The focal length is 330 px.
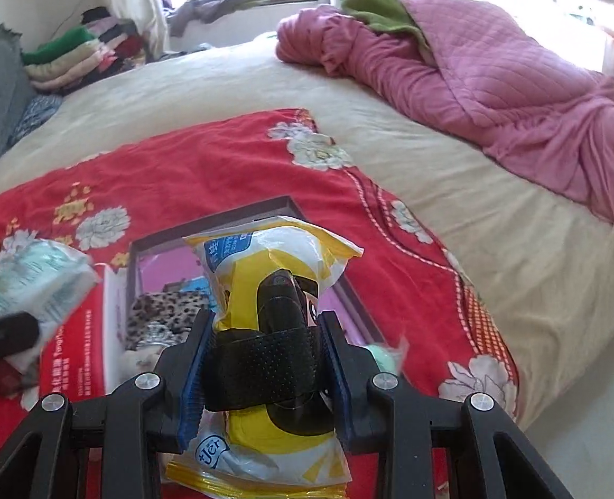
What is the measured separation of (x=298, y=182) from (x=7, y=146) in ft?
4.52

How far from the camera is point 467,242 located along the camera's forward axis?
0.39m

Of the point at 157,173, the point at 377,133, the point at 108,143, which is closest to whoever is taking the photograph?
the point at 157,173

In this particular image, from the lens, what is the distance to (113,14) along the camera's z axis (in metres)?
1.70

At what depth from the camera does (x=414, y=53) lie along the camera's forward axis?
76.8 cm

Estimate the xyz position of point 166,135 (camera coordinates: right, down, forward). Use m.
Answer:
(-0.313, -0.257, 0.657)

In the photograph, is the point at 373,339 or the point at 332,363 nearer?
the point at 332,363

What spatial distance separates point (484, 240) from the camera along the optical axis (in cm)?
39.2

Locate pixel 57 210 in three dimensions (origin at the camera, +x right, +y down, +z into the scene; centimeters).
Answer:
(-48.2, -7.1, 49.6)

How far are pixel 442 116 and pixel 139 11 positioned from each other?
8.148 feet

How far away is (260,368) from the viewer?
0.09 meters

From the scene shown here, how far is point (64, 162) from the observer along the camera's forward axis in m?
0.66

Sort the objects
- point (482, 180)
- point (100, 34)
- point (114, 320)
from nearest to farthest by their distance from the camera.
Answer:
point (114, 320), point (482, 180), point (100, 34)

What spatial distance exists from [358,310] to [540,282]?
0.807 feet

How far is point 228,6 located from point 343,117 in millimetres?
2437

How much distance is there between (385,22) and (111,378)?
1.08 meters

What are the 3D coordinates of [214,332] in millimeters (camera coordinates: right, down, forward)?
(-30, 27, 102)

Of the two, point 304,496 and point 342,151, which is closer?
point 304,496

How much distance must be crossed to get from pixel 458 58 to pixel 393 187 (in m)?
0.48

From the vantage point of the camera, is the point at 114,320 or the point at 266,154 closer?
the point at 114,320

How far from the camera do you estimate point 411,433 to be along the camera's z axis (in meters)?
0.06

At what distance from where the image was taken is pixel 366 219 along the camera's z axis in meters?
0.43

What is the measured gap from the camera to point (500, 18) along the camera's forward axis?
663mm
